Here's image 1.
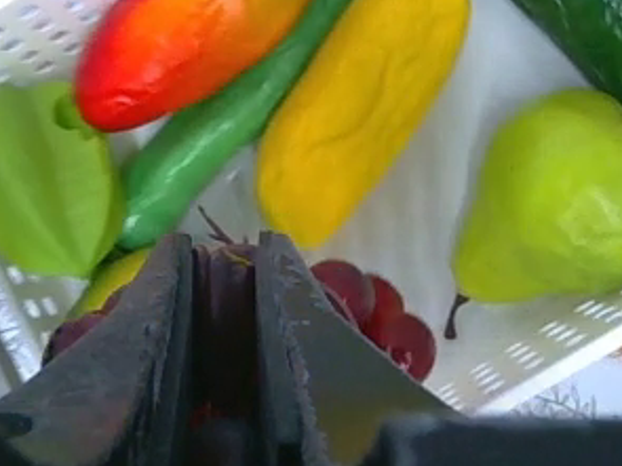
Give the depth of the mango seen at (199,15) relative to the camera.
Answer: Around 32.1 cm.
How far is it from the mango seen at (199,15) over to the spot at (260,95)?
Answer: Around 4.5 cm.
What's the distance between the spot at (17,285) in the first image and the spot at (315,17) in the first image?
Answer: Around 15.5 cm.
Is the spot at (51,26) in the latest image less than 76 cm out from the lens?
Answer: Yes.
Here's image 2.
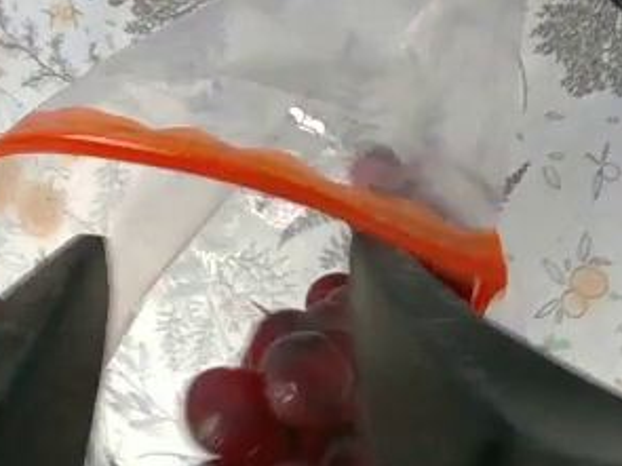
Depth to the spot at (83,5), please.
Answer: Around 44.7 cm.
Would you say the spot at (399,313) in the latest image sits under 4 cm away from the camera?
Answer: No.
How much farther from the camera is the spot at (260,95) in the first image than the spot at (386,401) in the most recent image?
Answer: 23.4 cm.
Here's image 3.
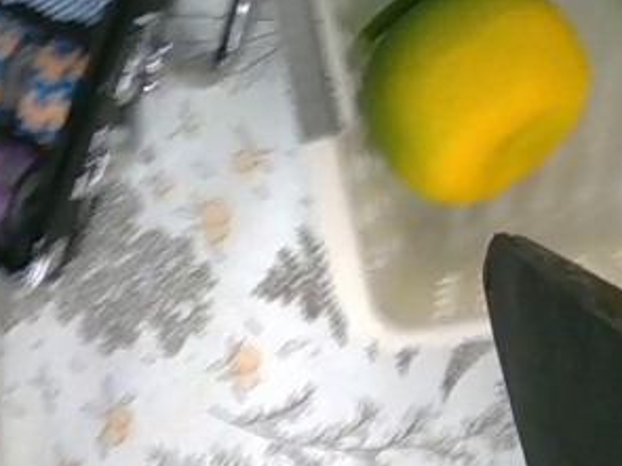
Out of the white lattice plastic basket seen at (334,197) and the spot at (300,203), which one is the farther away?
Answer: The spot at (300,203).
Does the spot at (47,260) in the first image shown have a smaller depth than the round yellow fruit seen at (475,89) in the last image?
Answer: No.
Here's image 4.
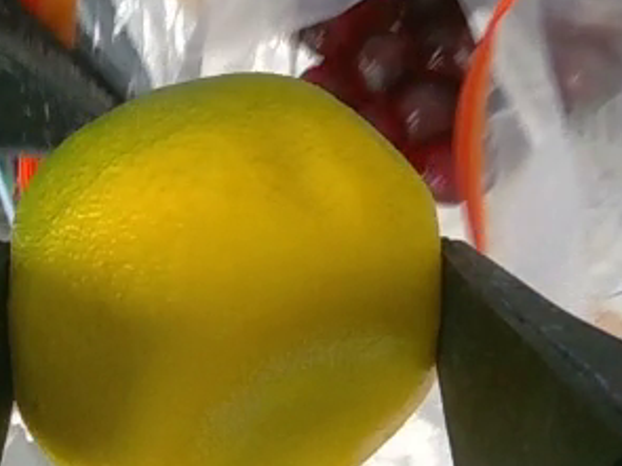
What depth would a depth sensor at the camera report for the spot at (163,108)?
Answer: Around 12.9 cm.
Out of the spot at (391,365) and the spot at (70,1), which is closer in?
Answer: The spot at (391,365).
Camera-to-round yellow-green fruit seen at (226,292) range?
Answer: Around 11.9 cm.
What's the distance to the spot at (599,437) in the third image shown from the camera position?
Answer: Around 10.9 cm.
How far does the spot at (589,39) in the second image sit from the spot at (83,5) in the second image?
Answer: Around 24.5 cm.
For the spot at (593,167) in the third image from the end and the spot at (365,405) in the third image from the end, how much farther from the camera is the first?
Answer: Around 21.3 cm.
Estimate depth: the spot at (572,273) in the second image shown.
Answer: Around 35.1 cm.
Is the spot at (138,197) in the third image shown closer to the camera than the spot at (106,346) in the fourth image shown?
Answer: No.
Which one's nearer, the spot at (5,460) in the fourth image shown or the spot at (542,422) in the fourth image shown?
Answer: The spot at (542,422) in the fourth image shown.
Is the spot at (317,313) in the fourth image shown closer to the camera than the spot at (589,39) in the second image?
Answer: Yes.
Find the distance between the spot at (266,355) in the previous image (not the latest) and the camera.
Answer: Around 36.8 cm.
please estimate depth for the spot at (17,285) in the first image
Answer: Around 34.7 cm.
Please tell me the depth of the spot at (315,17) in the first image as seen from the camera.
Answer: Around 35.1 cm.
